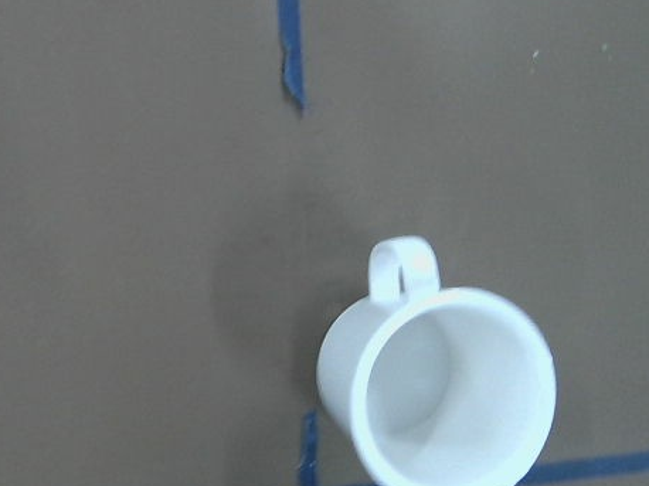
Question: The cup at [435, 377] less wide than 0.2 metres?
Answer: Yes.

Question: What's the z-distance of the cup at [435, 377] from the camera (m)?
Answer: Depth: 0.306 metres.

